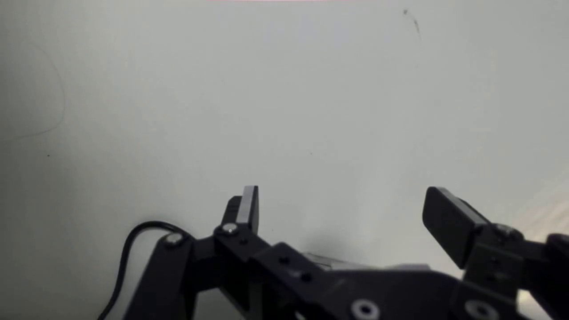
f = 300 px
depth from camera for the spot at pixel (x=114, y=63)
about 0.26m

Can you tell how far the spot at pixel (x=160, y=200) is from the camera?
about 0.31m

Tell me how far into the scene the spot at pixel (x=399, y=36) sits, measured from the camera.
about 0.23m

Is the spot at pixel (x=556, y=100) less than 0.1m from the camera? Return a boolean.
false

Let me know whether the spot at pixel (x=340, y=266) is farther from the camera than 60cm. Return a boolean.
false

